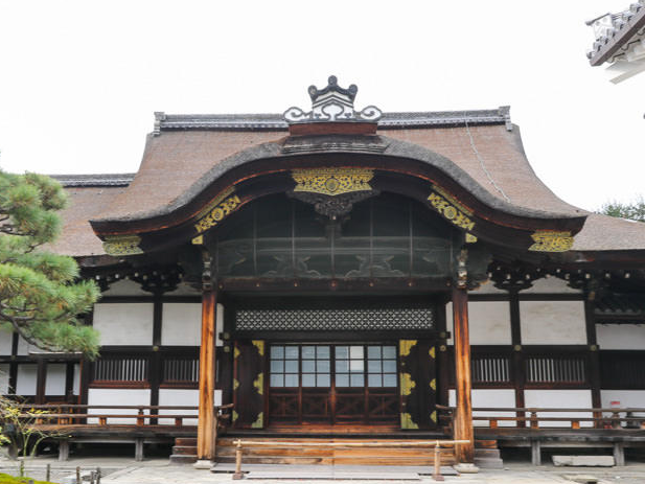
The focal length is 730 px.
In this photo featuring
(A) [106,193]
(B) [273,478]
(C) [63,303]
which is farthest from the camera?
(A) [106,193]

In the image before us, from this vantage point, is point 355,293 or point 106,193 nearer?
point 355,293

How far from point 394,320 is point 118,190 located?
8.81m

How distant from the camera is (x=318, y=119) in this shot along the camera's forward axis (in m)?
11.8

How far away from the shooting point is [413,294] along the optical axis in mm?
14398

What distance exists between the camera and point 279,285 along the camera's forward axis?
12528 millimetres

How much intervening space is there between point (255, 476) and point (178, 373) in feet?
11.9

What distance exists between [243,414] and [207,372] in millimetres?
2436

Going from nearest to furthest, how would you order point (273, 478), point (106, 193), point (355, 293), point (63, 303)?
1. point (63, 303)
2. point (273, 478)
3. point (355, 293)
4. point (106, 193)

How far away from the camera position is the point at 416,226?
42.0 feet

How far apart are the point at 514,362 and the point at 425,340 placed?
1.67m

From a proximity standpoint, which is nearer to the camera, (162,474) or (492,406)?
(162,474)

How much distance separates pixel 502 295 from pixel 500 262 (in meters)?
0.94

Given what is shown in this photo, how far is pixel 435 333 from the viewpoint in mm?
14278

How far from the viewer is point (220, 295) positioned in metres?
13.6

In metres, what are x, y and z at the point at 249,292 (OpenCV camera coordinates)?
(-1.35, 0.92, 13.48)

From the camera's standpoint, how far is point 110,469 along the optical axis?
39.8 feet

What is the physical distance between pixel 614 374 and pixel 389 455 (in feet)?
17.5

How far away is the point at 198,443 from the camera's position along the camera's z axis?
40.6 ft

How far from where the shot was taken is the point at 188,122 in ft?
65.0

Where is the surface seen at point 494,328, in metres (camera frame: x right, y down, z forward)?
(3.26, 1.64, 14.21)

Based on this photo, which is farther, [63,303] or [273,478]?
[273,478]

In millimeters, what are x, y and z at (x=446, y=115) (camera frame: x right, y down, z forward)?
(3349, -3425, 19977)
